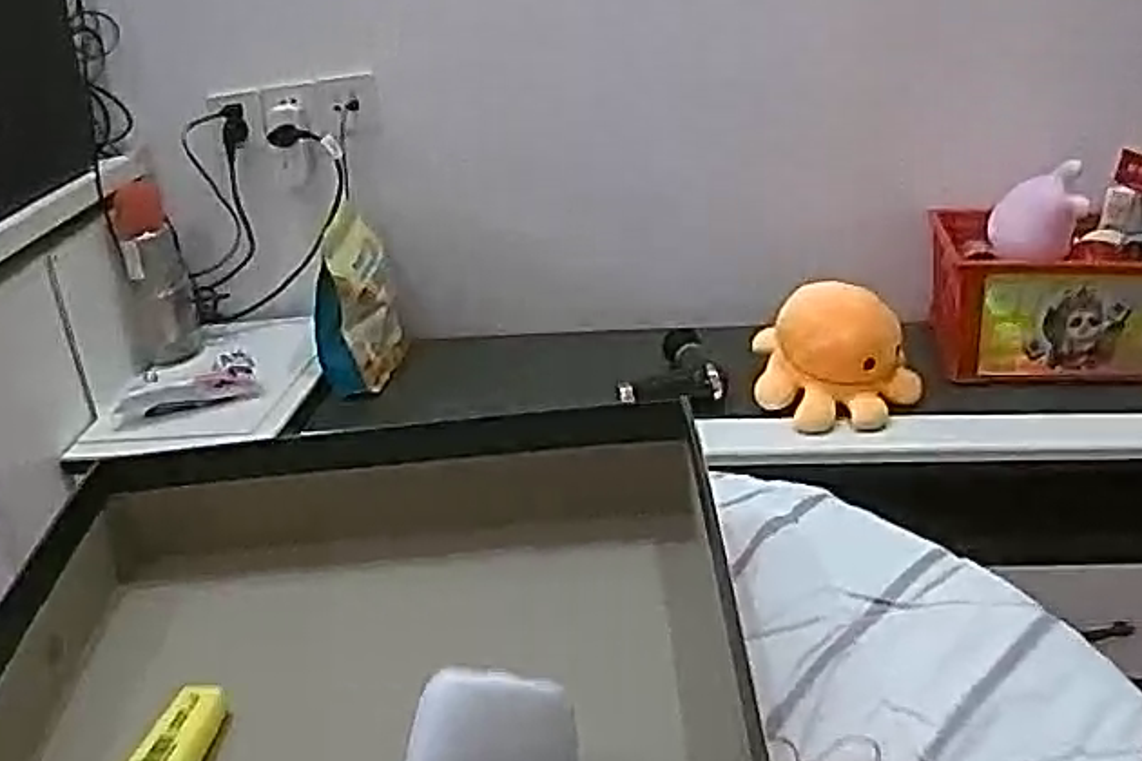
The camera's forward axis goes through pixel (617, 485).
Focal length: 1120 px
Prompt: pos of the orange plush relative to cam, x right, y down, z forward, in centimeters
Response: (24.8, -18.5, 120.4)

